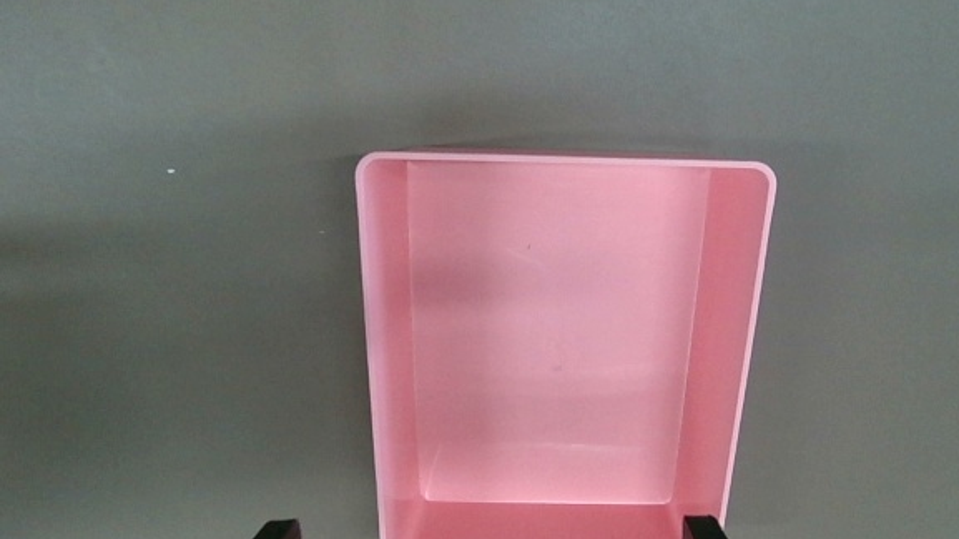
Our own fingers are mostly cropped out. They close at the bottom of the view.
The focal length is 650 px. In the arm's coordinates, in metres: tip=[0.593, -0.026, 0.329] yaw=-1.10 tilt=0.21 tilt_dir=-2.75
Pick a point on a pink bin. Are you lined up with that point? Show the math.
Pink bin: pixel (725, 341)
Where the gripper would land: (523, 231)
Error right in the image ≈ 0.138 m
Error up in the image ≈ -0.062 m
Image right, in the arm's axes = (cos(yaw), sin(yaw)) = (cos(-1.10), sin(-1.10)) = (0.454, -0.891)
Image up, in the arm's axes = (-sin(yaw), cos(yaw)) = (0.891, 0.454)
Move = error right · image right + error up · image up = 0.138 · (0.454, -0.891) + (-0.062) · (0.891, 0.454) = (0.007, -0.151) m
Target = tip + move = (0.593, -0.026) + (0.007, -0.151) = (0.600, -0.177) m
Distance to move = √(0.007² + (-0.151)²) = 0.151 m
Lined up (within 0.02 m)? 0.151 ≥ 0.02, so no
